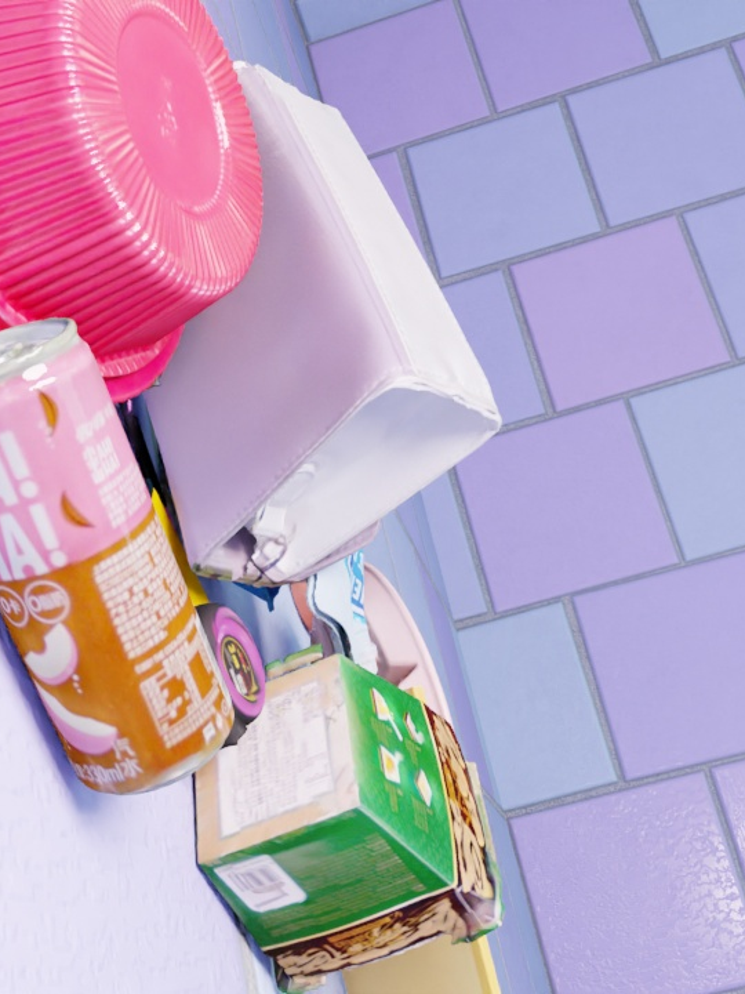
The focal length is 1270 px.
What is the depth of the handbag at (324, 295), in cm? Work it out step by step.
Edges: (261, 65), (261, 586)
Physical size ≈ 24.2 cm
Size in the image = 586 - 65 = 521 px
Distance from the camera = focal length · physical size / size in the image = 1270 · 24.2 / 521 = 59.0 cm
